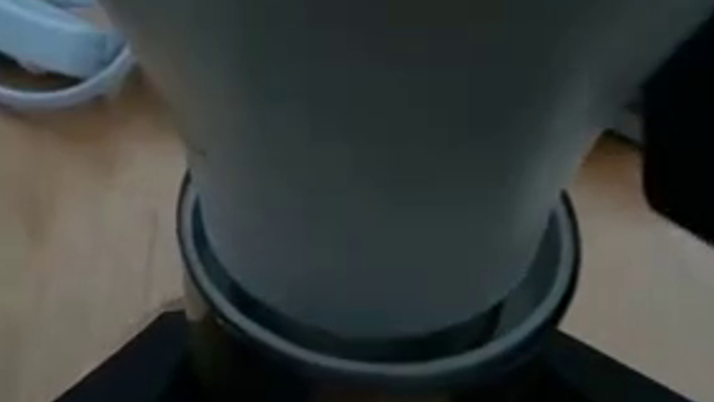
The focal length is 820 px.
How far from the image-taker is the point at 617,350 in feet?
0.646

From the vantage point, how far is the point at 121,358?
8.7 cm

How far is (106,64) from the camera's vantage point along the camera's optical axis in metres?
0.225

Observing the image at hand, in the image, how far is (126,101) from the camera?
238mm

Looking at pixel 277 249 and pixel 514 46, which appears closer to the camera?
pixel 514 46

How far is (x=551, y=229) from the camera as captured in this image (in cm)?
8.4

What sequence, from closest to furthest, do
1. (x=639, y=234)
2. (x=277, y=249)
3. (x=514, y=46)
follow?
(x=514, y=46), (x=277, y=249), (x=639, y=234)

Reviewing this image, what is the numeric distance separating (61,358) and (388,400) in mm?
106

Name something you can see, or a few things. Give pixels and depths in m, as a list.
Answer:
- bulb [368, 48]: 0.046 m

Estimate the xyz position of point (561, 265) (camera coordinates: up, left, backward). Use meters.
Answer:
(-0.006, -0.020, -0.081)

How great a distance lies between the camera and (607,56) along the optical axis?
5.0 cm

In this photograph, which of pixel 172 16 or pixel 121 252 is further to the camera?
pixel 121 252

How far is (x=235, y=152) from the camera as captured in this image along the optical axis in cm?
5.8

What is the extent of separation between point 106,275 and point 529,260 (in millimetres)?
127

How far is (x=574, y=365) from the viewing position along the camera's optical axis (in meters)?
0.089

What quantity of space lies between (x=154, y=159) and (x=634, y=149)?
157 mm

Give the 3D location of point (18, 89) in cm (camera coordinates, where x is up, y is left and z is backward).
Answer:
(3.3, 9.9, -23.0)

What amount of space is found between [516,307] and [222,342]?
0.093 feet
